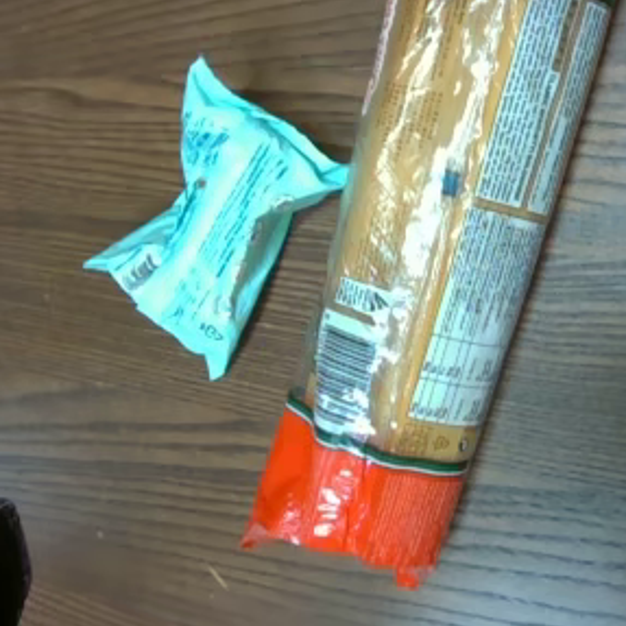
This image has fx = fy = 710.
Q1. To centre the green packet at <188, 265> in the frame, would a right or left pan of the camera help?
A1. Left.

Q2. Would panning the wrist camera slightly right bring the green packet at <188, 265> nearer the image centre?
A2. No.

